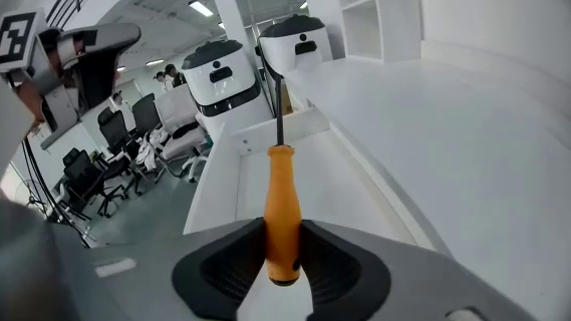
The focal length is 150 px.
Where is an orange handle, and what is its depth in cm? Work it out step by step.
Location: (281, 216)
Edges: (264, 215), (300, 215)
Span in pixels = 300 − 264 = 36 px
Physical span ≈ 2.5 cm
Depth = focal length × physical span / span in pixels = 150 × 2.5 / 36 = 10.4 cm
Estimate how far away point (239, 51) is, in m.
0.978
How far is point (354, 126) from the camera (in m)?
0.216
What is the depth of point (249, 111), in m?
1.161
